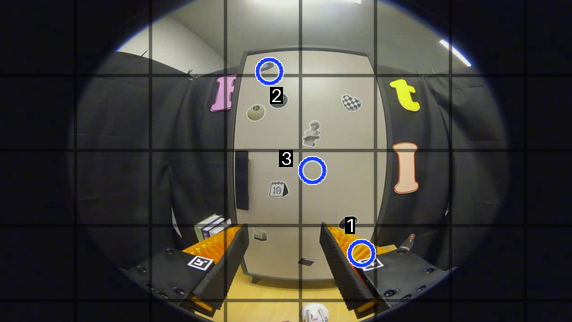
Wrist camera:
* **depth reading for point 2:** 12.8 inches
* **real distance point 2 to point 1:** 17.1 inches
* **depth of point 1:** 3.2 inches
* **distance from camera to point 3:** 12.6 inches
